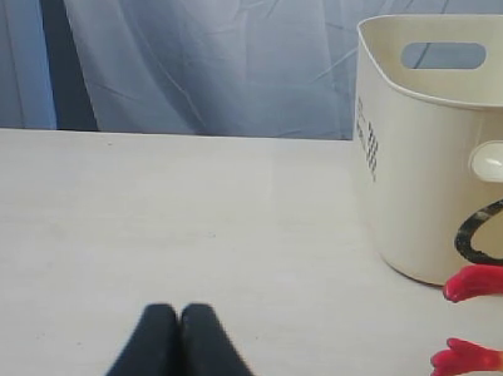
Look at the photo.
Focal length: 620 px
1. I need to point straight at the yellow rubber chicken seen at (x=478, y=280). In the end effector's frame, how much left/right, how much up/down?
right: 14.9 cm, down: 8.1 cm
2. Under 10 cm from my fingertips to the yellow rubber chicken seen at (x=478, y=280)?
no
